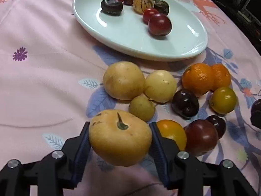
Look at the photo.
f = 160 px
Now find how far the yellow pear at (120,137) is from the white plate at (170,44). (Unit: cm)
20.5cm
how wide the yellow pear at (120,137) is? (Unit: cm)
4.3cm
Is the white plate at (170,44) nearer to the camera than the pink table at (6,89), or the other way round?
the pink table
